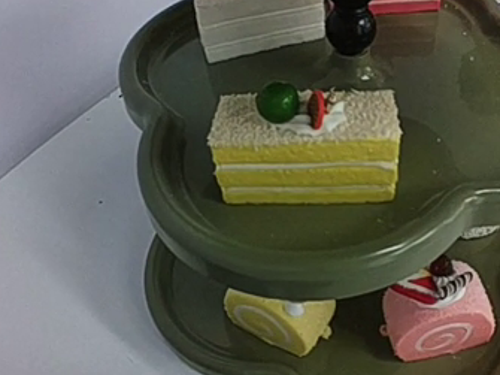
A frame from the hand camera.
Where should a robot be, right or left of the pink roll, to pull it away from the side edge of the picture it's nearest? Answer in JSON.
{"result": "left"}
Hit the pink roll sideways toward the farthest side edge of the frame. Which way is that, left or right? Answer in JSON.
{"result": "left"}
